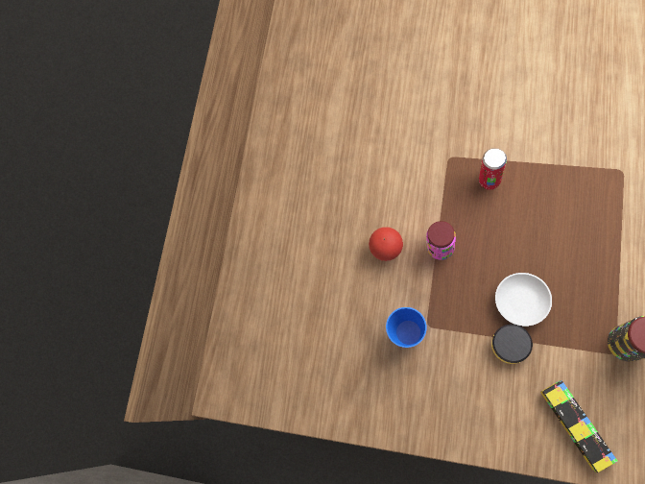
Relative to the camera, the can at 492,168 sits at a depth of 4ft.
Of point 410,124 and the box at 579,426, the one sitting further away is point 410,124.
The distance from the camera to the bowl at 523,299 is 4ft.
